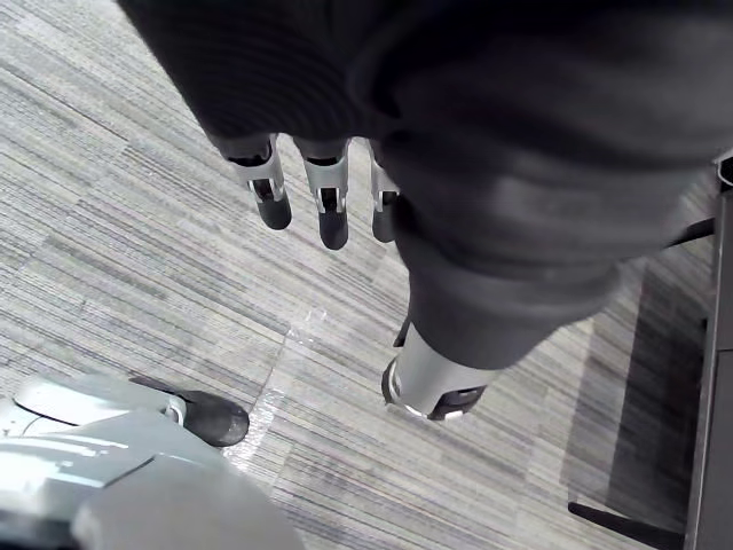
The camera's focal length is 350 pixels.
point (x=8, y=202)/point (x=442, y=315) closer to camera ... point (x=442, y=315)
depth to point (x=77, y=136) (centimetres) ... 55.3
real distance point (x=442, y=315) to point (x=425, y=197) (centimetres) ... 2.9
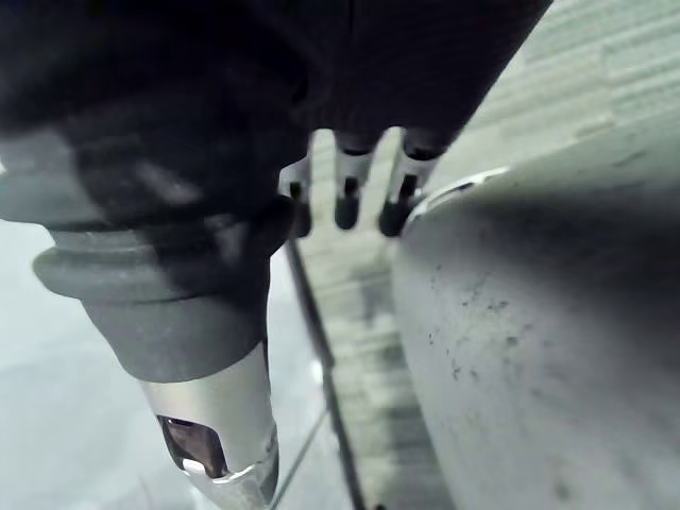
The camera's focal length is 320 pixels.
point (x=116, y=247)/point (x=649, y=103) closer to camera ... point (x=116, y=247)
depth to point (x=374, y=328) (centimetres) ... 64.4
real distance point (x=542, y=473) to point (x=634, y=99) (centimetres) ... 65.3
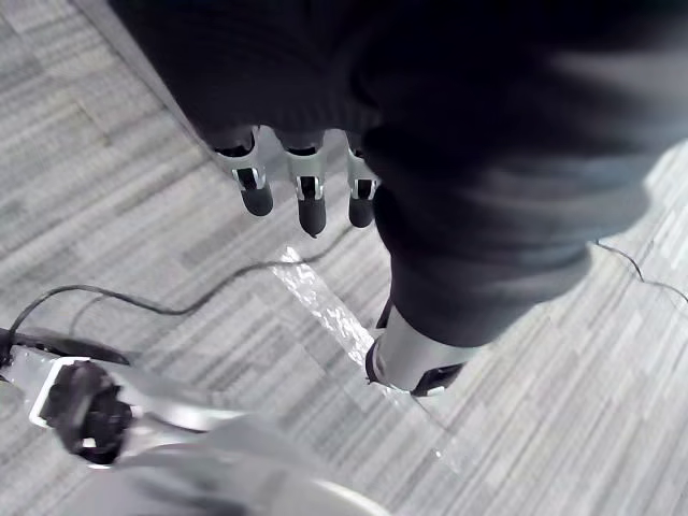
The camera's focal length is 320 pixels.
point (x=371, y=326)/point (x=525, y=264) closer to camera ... point (x=525, y=264)
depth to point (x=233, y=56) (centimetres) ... 7.2
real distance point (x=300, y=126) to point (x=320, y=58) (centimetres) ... 2.8
